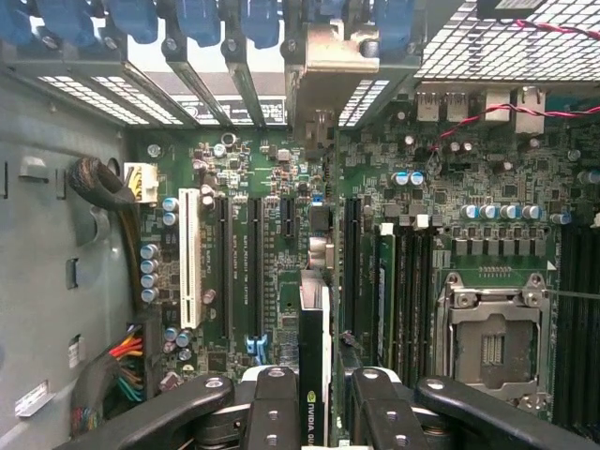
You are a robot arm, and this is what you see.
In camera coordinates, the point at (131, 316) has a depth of 24 centimeters.
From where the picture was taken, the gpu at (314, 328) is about 12 centimeters away.
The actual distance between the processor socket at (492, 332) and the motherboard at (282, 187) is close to 17 centimeters.
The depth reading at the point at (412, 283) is 24 centimeters.
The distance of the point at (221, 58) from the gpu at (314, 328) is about 10 centimeters.
